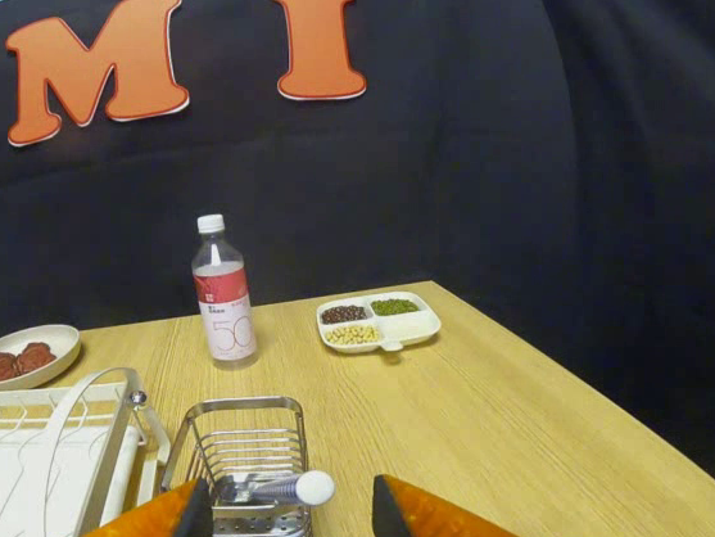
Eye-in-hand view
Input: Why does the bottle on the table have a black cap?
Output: The bottle's cap is actually white, not black.
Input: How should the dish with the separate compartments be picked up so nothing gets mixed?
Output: Grip it by the rim and keep it level so its contents don't spill.
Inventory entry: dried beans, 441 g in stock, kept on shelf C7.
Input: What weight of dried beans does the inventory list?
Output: 441 g
Input: Compare the depth of the bottle at (223, 292) and the wooden table at (544, 450); which is closer to the camera?
Output: wooden table
Input: How far does the camera sit from the plate at (44, 342) in centimeters? Just the number.
Output: 48.7
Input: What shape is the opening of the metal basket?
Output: Rectangular with rounded corners
